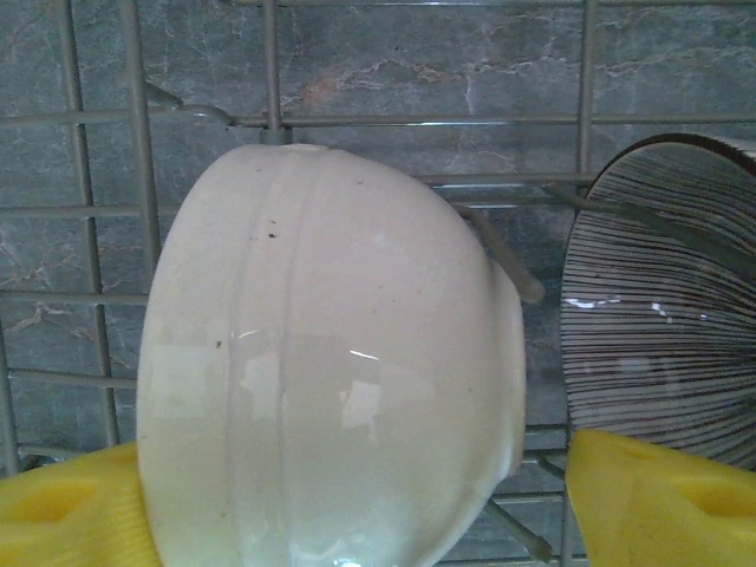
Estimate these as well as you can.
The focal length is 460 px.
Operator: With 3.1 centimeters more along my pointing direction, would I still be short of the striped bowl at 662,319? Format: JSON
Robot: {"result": true}
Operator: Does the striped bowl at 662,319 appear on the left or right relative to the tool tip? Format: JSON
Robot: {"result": "right"}
